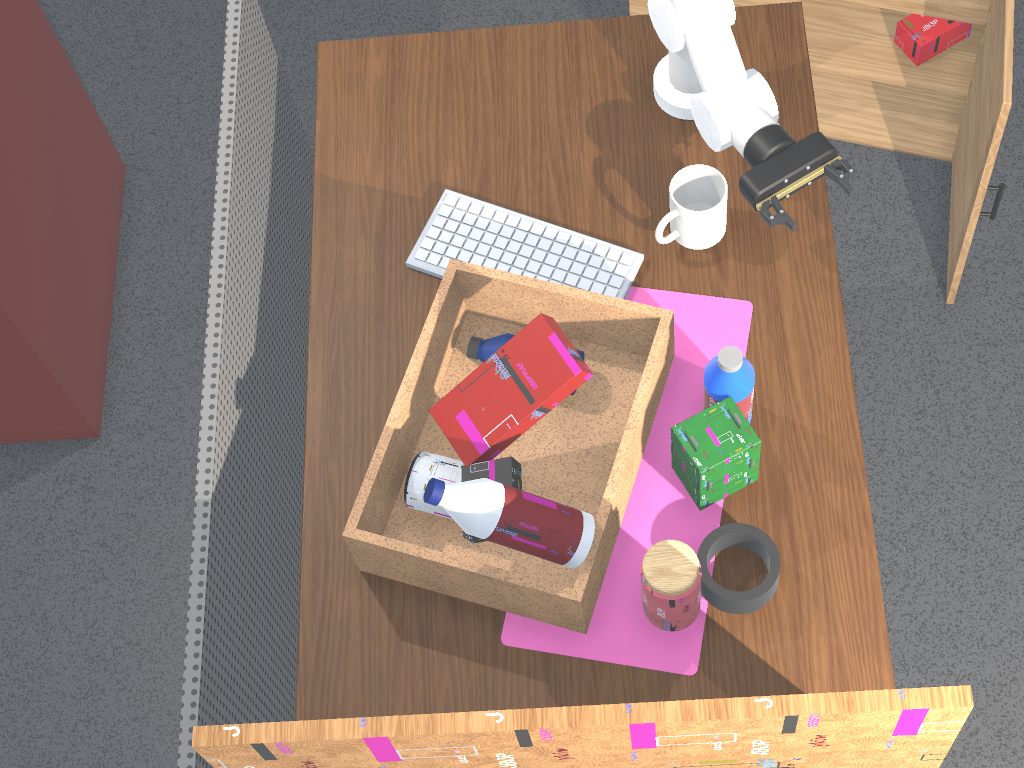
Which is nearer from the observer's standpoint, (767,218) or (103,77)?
(767,218)

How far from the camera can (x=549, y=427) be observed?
213.7cm

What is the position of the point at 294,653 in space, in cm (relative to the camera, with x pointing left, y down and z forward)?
(31.1, 38.6, 234.9)

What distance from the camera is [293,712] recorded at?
91.20 inches

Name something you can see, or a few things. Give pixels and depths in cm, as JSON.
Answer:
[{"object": "mug", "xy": [696, 208], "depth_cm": 226.7}, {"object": "box", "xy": [715, 453], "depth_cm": 197.2}]

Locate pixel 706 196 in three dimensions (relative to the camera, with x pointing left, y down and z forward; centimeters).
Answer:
(-26.7, -25.7, 225.3)

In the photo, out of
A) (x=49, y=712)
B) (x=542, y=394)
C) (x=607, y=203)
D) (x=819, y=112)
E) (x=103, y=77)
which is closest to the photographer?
(x=542, y=394)

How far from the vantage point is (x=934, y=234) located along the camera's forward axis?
3.28 meters

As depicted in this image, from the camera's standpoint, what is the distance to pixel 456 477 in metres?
2.04

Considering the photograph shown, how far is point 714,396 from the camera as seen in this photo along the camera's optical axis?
202.3 cm

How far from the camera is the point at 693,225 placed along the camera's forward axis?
2.19m

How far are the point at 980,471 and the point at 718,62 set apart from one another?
122.0 centimetres

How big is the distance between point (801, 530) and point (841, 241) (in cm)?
137.1

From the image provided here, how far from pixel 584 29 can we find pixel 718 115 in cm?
35.3

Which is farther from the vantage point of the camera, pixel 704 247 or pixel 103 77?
pixel 103 77

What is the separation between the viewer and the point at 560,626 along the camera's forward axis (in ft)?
6.61

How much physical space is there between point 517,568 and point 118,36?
7.048 ft

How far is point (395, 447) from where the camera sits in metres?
2.05
